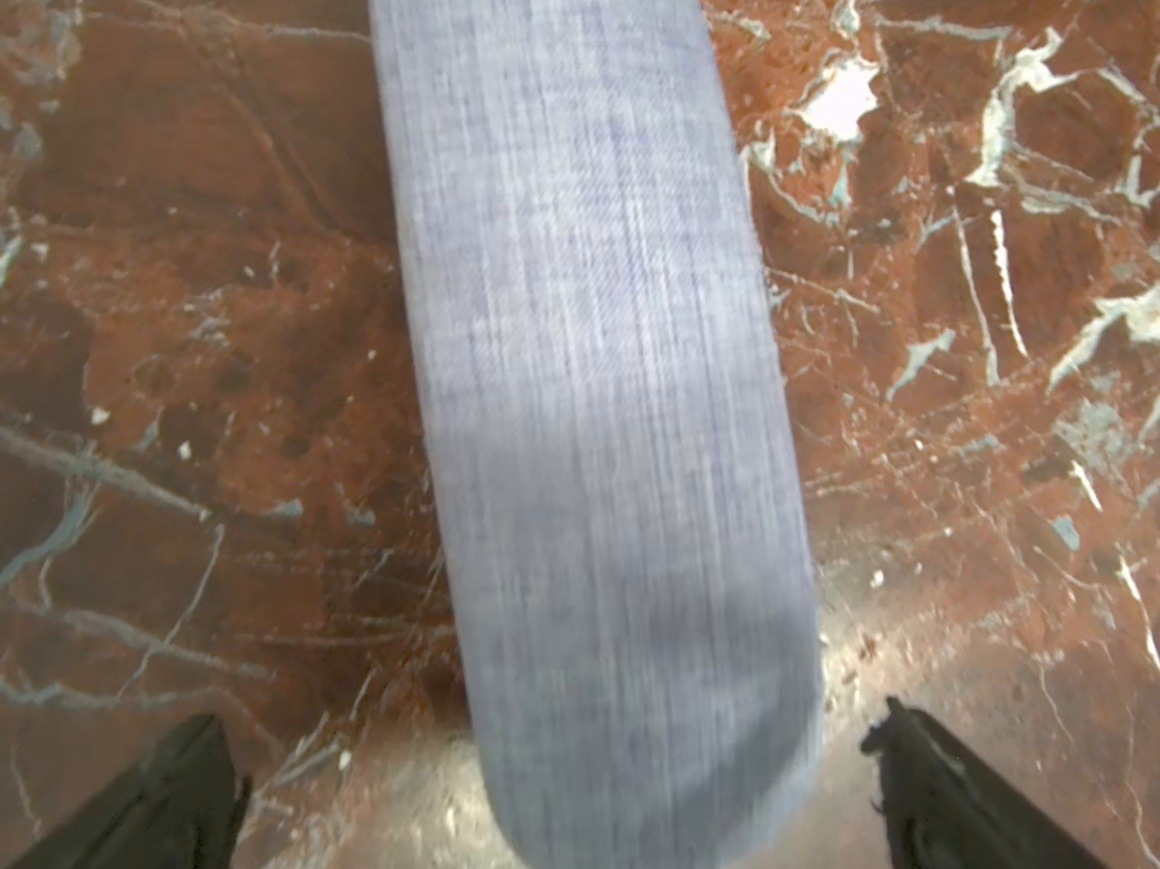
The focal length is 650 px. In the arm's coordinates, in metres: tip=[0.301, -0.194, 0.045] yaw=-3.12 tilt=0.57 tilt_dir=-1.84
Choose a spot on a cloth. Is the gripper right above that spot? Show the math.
Cloth: pixel (605, 419)
Where the gripper would land: (556, 747)
Offset right in the image: about 0.007 m
Offset up in the image: about 0.045 m
Image right, in the arm's axes = (cos(yaw), sin(yaw)) = (cos(-3.12), sin(-3.12)) = (-1.000, -0.022)
Image up, in the arm's axes = (-sin(yaw), cos(yaw)) = (0.022, -1.000)
Move = offset right * image right + offset up * image up = 0.007 * (-1.000, -0.022) + 0.045 * (0.022, -1.000) = (-0.006, -0.045) m
Goal = tip + move = (0.301, -0.194) + (-0.006, -0.045) = (0.295, -0.239) m
Distance to move = sqrt((-0.006)^2 + (-0.045)^2) = 0.045 m
Lined up (within 0.02 m)? 0.045 >= 0.02, so no
